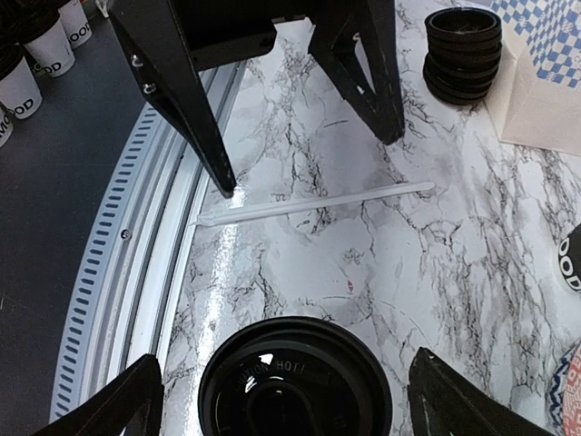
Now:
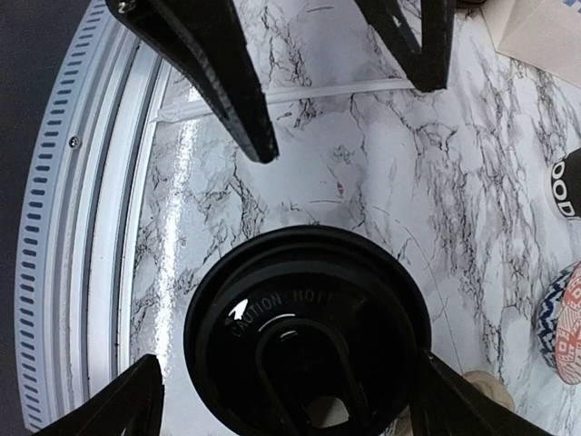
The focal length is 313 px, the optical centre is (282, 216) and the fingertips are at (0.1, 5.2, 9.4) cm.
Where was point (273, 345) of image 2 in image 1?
[260, 399]
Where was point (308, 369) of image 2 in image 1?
[283, 422]
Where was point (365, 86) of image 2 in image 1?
[375, 193]
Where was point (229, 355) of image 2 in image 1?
[226, 406]
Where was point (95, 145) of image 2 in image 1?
[143, 239]
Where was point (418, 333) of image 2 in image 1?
[377, 406]
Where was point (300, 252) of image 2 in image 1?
[289, 334]
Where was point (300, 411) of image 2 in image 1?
out of view
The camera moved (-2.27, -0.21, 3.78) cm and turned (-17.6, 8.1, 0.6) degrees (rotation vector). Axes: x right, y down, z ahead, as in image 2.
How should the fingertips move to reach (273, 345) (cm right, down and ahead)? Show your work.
Match in image 1: (260, 399)
Lens distortion: too large to triangulate
Depth by eye ≈ 8.7 cm
Right of the camera ≈ -0.3 cm
Down from the camera ≈ 3.8 cm
Offset = (right, down, depth) − fingertips = (-0.3, 3.8, 8.7) − (0.1, 5.2, 9.4) = (-0.4, -1.4, -0.7) cm
Between the fingers? maybe
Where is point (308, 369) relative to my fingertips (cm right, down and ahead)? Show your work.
Match in image 1: (283, 422)
Lens distortion: too large to triangulate
Depth by eye ≈ 8.8 cm
Right of the camera ≈ 0.8 cm
Down from the camera ≈ 4.7 cm
Offset = (right, down, depth) − fingertips = (0.8, 4.7, 8.8) − (0.1, 5.2, 9.4) = (0.7, -0.5, -0.6) cm
Between the fingers? yes
